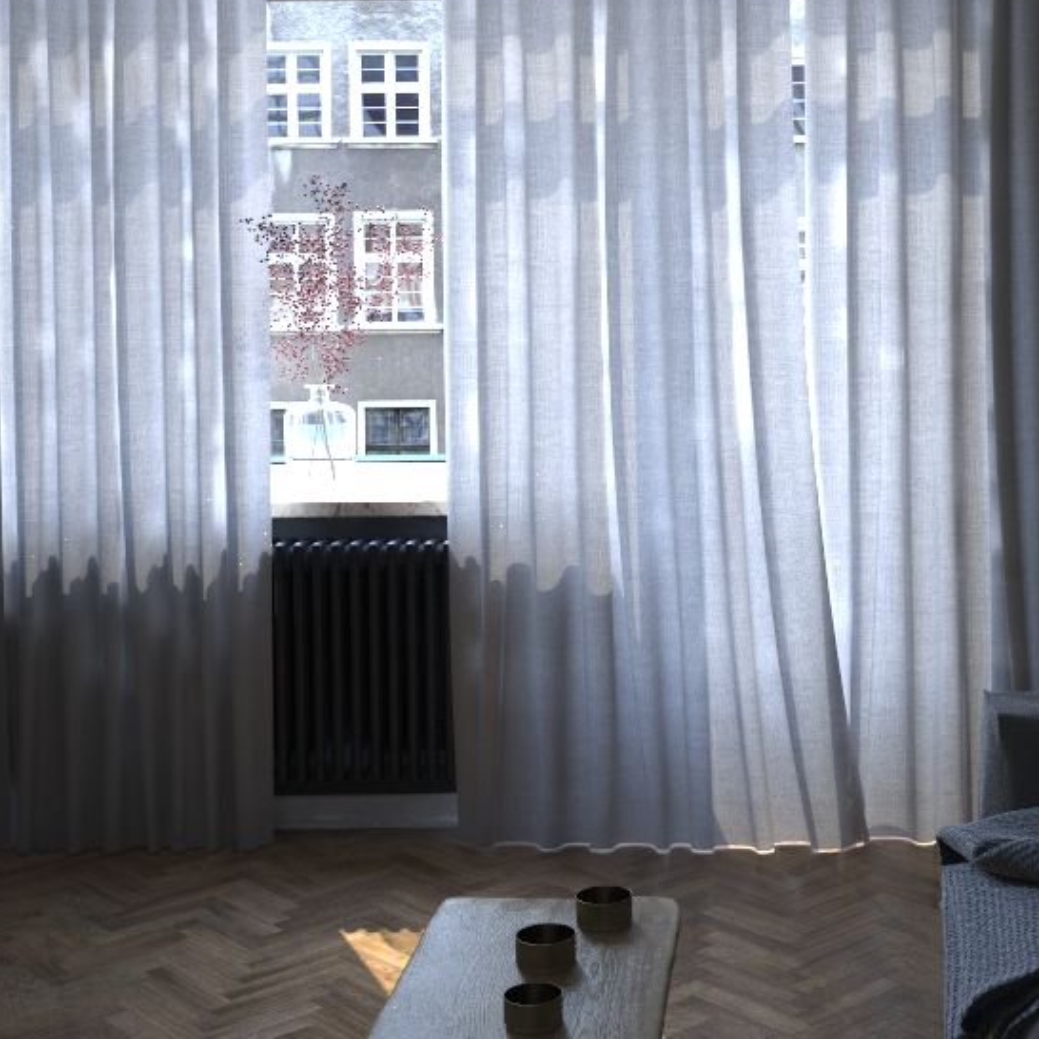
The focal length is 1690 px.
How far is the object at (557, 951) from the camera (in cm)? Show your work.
Edge pixels: (616, 885), (510, 1033)
Physical span ≈ 21.1 cm
Span in the image = √((616 − 510)² + (1033 − 885)²) = 182 px
Depth = focal length × physical span ÷ span in the image = 1690 × 21.1 ÷ 182 = 195.9 cm
